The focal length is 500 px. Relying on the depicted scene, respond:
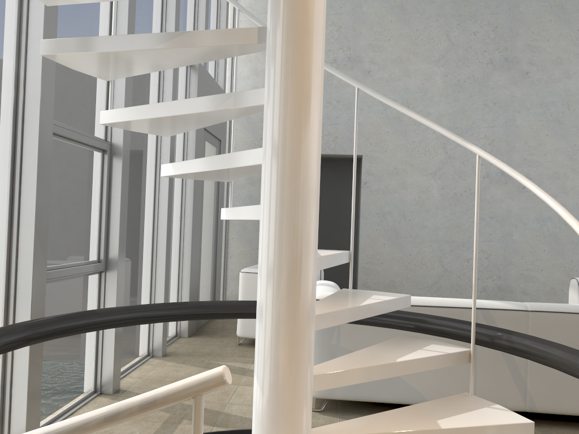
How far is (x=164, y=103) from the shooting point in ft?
6.58

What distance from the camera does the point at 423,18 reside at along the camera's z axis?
21.9 ft

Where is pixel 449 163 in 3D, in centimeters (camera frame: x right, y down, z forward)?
(211, -71, 662)

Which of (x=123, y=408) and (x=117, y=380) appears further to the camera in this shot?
(x=117, y=380)

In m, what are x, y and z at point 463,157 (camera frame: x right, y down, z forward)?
(2.30, -0.79, 6.60)

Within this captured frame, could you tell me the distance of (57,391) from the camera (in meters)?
2.77

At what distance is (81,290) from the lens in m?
3.00

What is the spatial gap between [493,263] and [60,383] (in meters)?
5.45

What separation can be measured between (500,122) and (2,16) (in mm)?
5945

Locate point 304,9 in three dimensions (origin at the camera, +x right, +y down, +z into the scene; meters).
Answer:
(0.05, -0.67, 1.62)

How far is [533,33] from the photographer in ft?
21.5

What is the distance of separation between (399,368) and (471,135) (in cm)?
528

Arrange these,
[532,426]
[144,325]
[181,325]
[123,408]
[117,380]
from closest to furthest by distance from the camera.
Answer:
[123,408] → [532,426] → [117,380] → [144,325] → [181,325]

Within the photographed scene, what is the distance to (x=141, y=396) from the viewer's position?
0.73 m

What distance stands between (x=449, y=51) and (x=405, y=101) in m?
0.88

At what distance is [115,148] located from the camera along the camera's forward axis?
10.6ft

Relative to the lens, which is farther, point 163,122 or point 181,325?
point 181,325

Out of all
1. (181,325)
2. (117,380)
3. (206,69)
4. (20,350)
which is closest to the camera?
(20,350)

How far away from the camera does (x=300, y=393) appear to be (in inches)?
63.5

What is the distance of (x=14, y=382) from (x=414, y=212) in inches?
208

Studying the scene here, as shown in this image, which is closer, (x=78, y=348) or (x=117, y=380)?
(x=78, y=348)

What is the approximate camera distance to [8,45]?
2.26 m

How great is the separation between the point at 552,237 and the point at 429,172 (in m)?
1.77
